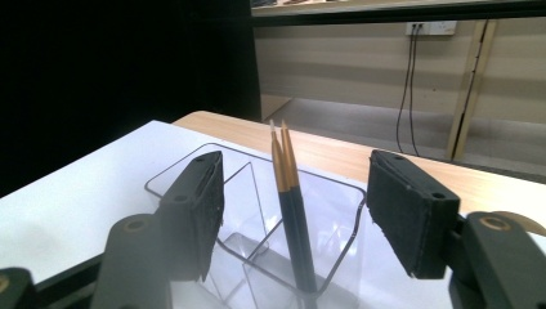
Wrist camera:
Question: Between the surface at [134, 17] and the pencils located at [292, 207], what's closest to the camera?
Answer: Should be the pencils located at [292, 207].

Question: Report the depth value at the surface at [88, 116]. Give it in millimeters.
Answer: Somewhere near 1106 mm.

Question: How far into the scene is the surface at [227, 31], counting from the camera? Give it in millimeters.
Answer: 1281 mm.

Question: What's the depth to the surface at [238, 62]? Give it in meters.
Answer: Its depth is about 1.334 m.

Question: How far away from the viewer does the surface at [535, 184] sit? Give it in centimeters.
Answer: I'd estimate 29.5 cm.

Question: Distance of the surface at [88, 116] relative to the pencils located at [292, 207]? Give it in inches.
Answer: Around 47.9 in, point to point.

